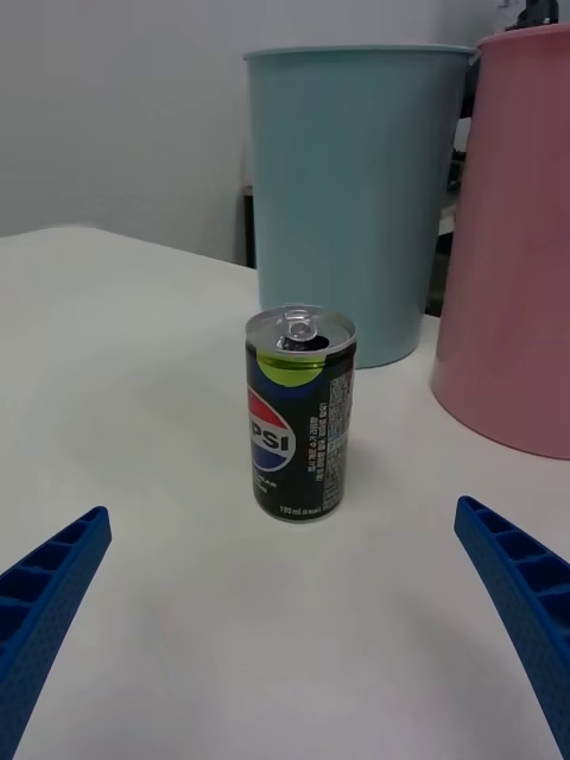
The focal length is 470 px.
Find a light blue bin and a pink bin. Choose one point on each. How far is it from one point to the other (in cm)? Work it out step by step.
Light blue bin: at (349, 175), depth ~ 30.6 cm
Pink bin: at (504, 349), depth ~ 27.8 cm
Difference across the image ~ 14.7 cm
Depth difference = 30.6 - 27.8 = 2.8 cm
Straight-line distance = sqrt(difference across the image**2 + depth difference**2) = sqrt(14.7**2 + 2.8**2) = 15.0 cm
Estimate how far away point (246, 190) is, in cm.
184.1
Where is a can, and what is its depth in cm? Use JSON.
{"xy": [299, 375], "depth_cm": 20.2}
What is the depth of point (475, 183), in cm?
26.8
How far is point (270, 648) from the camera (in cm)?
19.2
